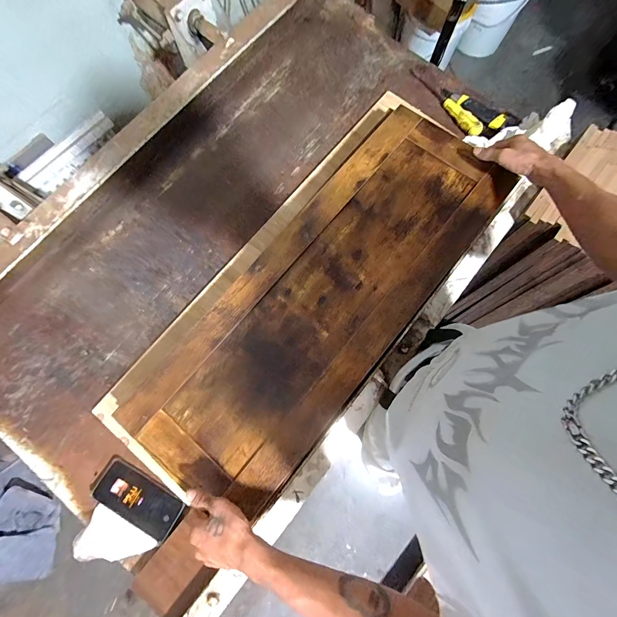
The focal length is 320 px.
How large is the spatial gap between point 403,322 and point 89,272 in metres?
0.682

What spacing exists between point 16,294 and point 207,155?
522 millimetres

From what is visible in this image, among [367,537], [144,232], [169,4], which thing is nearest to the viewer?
[144,232]

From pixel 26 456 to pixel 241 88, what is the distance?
3.129 ft

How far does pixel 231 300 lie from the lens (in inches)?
24.00

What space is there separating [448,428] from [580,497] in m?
0.118

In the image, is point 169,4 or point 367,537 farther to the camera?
point 367,537

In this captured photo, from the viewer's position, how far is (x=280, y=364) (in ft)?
1.896

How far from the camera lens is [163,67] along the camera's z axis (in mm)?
1116

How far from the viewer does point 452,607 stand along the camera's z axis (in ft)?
0.812

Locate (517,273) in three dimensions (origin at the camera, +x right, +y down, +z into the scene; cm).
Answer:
(55.9, -9.4, 85.9)

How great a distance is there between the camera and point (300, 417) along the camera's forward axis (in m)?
0.548

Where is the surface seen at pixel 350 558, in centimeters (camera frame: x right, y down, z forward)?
(17.6, 104.5, 133.9)

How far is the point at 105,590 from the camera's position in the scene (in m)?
1.299

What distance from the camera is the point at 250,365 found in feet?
1.901

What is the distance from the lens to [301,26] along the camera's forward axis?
0.845 m

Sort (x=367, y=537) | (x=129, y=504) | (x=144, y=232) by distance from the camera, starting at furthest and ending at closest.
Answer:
(x=367, y=537)
(x=144, y=232)
(x=129, y=504)

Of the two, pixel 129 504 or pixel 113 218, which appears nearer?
pixel 129 504

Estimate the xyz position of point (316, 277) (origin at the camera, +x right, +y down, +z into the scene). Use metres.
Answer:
(0.015, -0.061, 0.625)

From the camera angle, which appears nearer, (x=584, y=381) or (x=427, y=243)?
(x=584, y=381)

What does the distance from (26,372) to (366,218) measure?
0.777 m

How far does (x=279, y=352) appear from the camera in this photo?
58.5 cm

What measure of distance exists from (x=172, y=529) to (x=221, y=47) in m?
1.108
